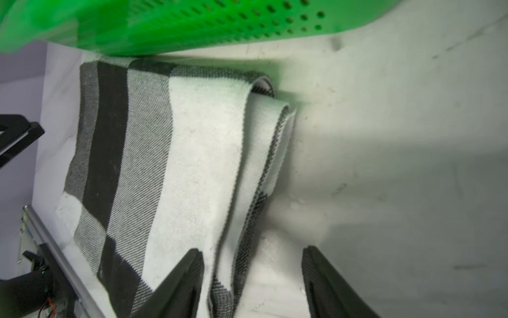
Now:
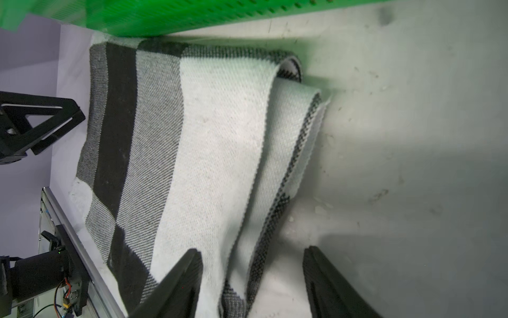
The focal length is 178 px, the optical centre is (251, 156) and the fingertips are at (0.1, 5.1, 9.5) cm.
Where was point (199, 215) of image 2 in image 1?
[188, 217]
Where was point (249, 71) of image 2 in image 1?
[227, 89]
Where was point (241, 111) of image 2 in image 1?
[223, 122]
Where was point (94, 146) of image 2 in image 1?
[84, 160]
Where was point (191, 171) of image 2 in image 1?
[180, 177]
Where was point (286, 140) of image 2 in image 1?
[261, 146]
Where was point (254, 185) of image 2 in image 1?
[236, 185]
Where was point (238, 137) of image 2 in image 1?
[221, 145]
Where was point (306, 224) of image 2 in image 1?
[283, 218]
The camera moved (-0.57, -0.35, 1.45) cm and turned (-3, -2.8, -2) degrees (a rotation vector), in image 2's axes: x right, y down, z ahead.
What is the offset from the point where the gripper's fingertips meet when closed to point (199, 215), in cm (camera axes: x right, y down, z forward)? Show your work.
Same point in image 1: (188, 217)
Lens distortion: small
Without the rotation = (188, 217) rotated by (3, 2.8, 2) degrees = (197, 204)
Disparity in y = 204 - 215 = -11 px
Pixels from centre = 204 - 156 = 48 px
Depth = (focal length * move down - pixels from centre * move ahead) / disparity = (178 * (-0.35) - 48 * 1.45) / (-11) = (-62.3 - 69.6) / (-11) = -131.9 / (-11) = 12.0 cm
Right of the camera ≈ -3.5 cm
Down from the camera ≈ 3.7 cm
Offset = (right, down, depth) - fingertips = (-3.5, 3.7, 12.0) - (0.1, 5.1, 9.5) = (-3.6, -1.4, 2.5) cm
Is that point where the fingertips would close? no
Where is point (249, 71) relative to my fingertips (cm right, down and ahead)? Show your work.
Same point in image 1: (227, 89)
Lens distortion: small, but non-square pixels can throw off triangulation
Estimated depth ≈ 9.1 cm
Right of the camera ≈ -0.1 cm
Down from the camera ≈ -4.1 cm
Offset = (right, down, depth) - fingertips = (-0.1, -4.1, 9.1) - (0.1, 5.1, 9.5) = (-0.2, -9.2, -0.4) cm
Is that point where the fingertips would close? no
